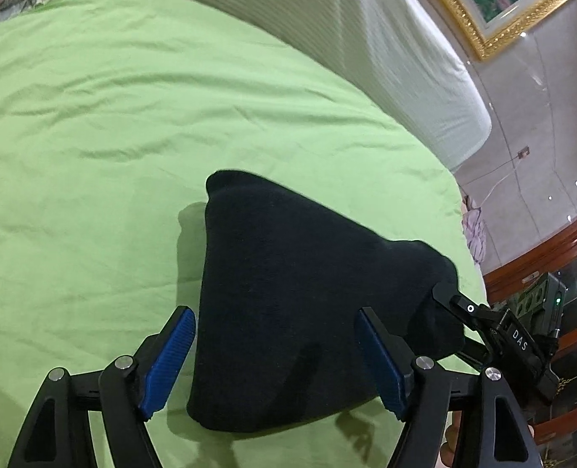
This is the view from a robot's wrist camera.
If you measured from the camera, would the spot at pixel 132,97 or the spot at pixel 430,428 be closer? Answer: The spot at pixel 430,428.
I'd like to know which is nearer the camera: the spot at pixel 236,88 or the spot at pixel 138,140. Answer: The spot at pixel 138,140.
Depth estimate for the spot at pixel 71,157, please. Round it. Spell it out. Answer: Six inches.
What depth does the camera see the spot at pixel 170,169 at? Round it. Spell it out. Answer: Eight inches.
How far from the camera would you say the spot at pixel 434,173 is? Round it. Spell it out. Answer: Twenty-six inches.
